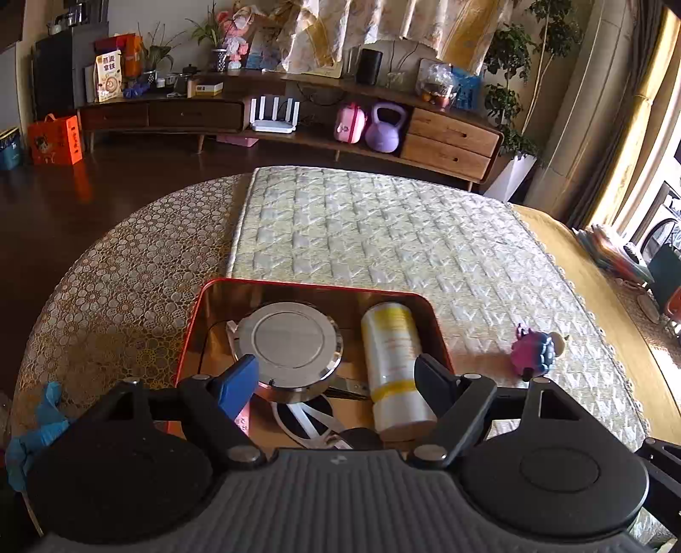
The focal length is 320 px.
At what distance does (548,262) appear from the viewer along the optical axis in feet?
1.544

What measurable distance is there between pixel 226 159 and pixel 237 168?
13.0cm

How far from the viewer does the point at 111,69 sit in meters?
1.208

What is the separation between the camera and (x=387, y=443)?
7.58 inches

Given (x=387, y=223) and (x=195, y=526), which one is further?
(x=387, y=223)

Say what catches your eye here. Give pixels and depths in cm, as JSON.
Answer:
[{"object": "worktop", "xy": [106, 297], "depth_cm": 26.7}, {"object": "white-and-yellow bottle", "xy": [393, 366], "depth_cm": 21.6}, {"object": "round metal lid", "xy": [289, 344], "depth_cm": 20.9}]

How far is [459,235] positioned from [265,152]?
58.49 inches

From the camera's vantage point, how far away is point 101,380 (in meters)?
0.207

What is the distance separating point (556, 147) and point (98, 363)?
2095mm

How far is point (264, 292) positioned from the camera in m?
0.241

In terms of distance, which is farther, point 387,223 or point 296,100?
point 296,100

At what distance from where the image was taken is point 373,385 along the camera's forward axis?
219 mm

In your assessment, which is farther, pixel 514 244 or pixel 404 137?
pixel 404 137

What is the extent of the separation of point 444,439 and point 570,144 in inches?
78.47

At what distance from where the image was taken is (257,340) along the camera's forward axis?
0.206 meters

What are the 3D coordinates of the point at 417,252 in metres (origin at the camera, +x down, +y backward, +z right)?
(-0.041, -0.406, 0.105)

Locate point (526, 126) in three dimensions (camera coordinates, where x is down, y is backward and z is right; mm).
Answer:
(-914, -1456, 1105)

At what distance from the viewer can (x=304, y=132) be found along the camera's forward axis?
5.169 feet
